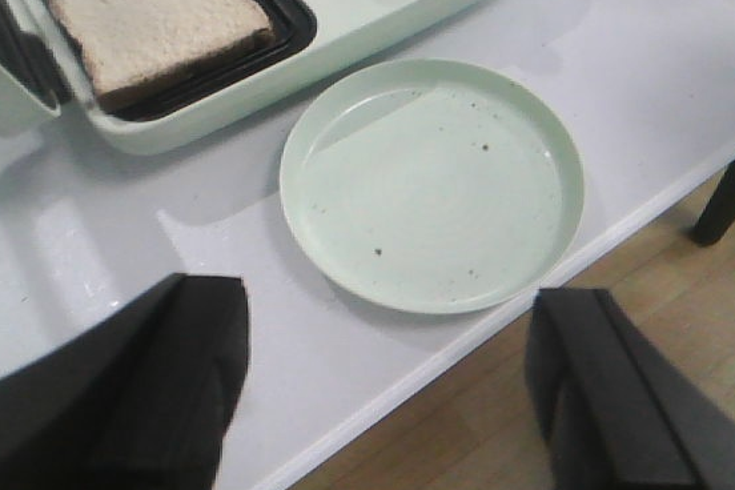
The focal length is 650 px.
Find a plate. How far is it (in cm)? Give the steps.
Location: (433, 176)
Edges: (280, 187), (582, 187)
Size in pixels = 582 - 280 = 302 px
Actual size ~ 18.1 cm
Depth = focal length * actual size / size in pixels = 650 * 18.1 / 302 = 39.0 cm
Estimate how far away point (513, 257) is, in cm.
37.8
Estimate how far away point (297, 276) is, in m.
0.378
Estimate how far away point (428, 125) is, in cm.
43.0
